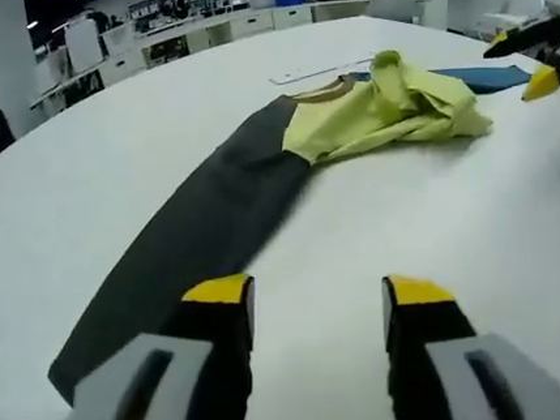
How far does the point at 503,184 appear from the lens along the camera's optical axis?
0.704 feet

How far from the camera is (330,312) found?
0.592 feet

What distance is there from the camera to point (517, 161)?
0.752 ft

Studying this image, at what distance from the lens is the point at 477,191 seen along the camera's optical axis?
0.720ft

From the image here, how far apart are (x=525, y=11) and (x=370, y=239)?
490.0 cm

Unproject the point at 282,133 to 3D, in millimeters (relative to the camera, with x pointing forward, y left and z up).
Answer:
(320, -2, 91)

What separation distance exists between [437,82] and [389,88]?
6.1cm

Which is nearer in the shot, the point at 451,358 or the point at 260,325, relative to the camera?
the point at 451,358

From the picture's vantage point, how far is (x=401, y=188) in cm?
24.5

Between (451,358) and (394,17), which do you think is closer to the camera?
(451,358)

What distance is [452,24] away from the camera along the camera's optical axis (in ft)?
10.673

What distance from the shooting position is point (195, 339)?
7.7cm

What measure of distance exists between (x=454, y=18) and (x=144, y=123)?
5.186 metres

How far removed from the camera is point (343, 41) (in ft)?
2.130

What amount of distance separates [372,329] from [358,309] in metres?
0.018

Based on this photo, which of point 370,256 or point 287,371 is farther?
point 370,256

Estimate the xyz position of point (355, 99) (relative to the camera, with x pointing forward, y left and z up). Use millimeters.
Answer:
(294, -87, 128)

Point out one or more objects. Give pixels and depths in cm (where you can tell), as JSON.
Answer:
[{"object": "dark grey sleeve", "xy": [199, 228], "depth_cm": 24.3}, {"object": "white bench", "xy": [42, 196]}]
